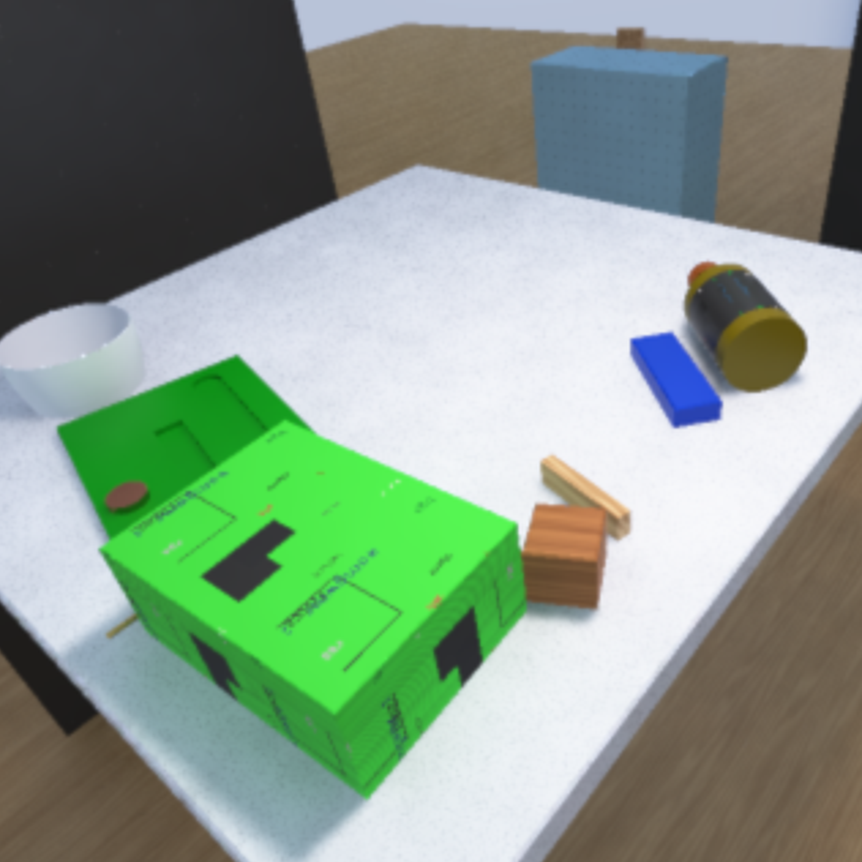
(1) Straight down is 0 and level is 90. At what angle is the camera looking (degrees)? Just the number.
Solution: 54
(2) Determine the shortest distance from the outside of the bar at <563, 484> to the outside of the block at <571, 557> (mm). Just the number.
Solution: 15
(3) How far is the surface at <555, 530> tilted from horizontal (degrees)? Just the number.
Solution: 0
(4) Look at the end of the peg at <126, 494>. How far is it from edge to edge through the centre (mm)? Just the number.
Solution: 27
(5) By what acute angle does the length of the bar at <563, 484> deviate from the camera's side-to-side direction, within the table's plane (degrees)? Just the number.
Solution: 57
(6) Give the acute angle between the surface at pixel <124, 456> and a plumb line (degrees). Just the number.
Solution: 90
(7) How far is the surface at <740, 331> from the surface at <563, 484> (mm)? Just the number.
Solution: 172
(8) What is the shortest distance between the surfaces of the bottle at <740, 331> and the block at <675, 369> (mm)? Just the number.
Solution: 12
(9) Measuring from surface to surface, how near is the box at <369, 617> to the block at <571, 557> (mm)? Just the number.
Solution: 5
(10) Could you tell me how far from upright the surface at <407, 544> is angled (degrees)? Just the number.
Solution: 90
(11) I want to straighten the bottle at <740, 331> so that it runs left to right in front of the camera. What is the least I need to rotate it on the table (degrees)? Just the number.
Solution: 87
